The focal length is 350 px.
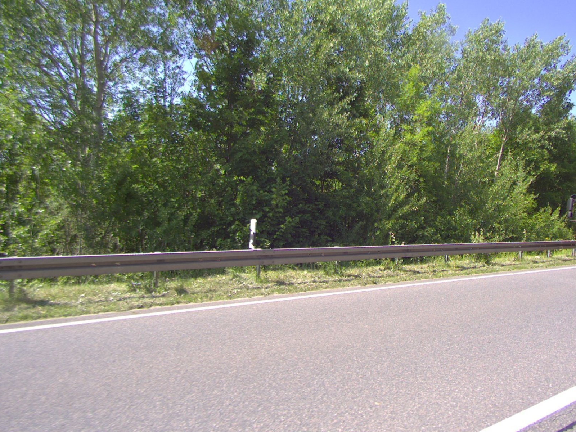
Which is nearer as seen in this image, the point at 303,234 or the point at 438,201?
the point at 303,234

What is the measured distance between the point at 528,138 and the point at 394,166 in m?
12.4

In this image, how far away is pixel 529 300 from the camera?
243 inches

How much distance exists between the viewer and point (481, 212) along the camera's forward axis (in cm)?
1552

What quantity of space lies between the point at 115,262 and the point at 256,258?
2423 millimetres

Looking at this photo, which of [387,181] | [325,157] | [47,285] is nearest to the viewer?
[47,285]

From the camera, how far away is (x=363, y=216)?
12.5 m

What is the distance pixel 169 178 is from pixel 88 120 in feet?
7.81

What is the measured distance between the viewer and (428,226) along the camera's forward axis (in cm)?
1325

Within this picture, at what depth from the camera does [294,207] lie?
37.2 feet

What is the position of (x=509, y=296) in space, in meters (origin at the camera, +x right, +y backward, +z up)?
(4.29, -6.60, -1.49)

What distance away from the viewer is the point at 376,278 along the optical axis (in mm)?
7899

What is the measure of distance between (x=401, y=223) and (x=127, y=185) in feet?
29.2

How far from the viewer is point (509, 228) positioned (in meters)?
16.9

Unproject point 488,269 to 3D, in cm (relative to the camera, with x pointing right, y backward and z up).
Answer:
(572, -976, -147)

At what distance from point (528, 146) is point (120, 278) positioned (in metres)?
24.3

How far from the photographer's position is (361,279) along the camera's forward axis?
7696 mm

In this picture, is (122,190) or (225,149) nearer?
(122,190)

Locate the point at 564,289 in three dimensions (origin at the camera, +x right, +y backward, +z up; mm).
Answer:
(5851, -7154, -1509)

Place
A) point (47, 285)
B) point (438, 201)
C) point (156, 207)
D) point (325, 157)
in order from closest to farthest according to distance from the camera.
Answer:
point (47, 285), point (156, 207), point (325, 157), point (438, 201)

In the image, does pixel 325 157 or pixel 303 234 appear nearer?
pixel 303 234

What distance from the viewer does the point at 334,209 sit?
488 inches

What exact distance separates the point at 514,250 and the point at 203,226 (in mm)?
10743
